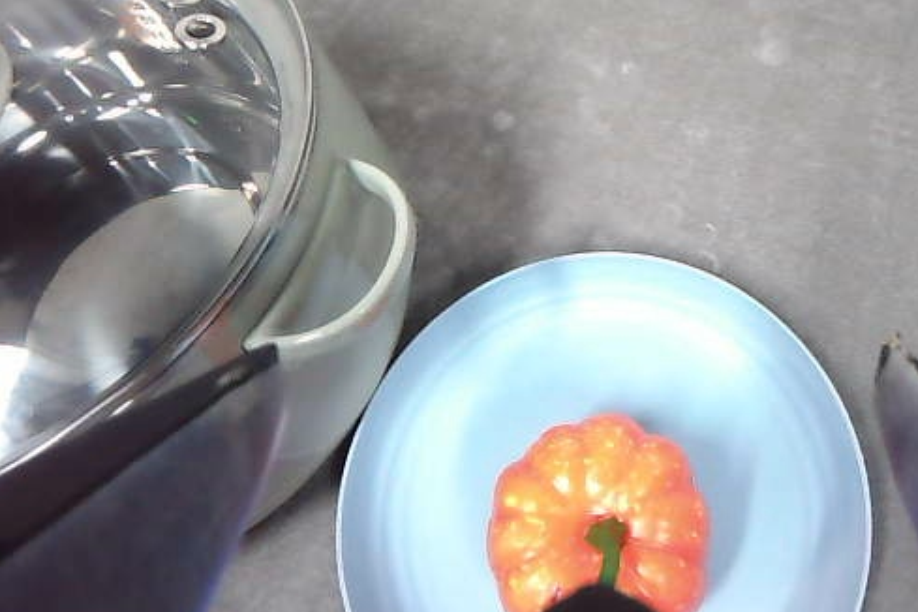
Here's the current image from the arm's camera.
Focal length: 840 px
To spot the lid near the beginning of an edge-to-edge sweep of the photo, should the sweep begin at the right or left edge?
left
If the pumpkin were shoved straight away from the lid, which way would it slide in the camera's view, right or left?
right
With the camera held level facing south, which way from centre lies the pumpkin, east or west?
west
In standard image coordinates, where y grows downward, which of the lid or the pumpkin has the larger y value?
the pumpkin
